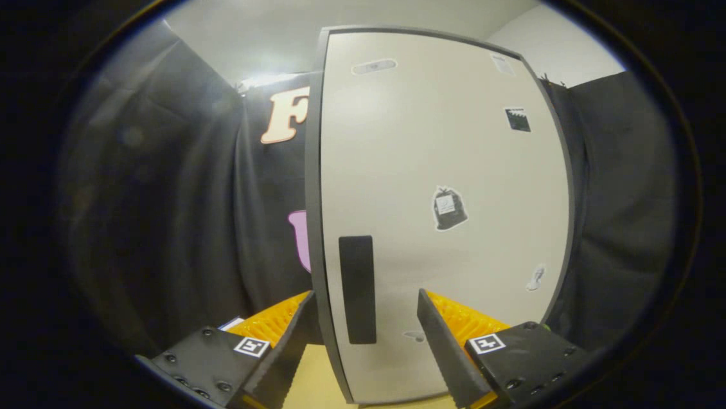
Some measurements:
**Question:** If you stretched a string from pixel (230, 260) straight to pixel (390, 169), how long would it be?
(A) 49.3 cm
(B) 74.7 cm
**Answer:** (B) 74.7 cm

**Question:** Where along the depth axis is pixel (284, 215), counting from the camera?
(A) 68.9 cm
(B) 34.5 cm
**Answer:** (A) 68.9 cm

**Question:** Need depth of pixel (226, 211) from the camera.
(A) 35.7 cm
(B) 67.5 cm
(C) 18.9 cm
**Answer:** (B) 67.5 cm

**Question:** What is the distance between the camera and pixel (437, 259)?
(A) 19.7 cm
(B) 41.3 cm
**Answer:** (A) 19.7 cm

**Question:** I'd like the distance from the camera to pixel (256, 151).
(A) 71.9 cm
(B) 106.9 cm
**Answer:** (A) 71.9 cm

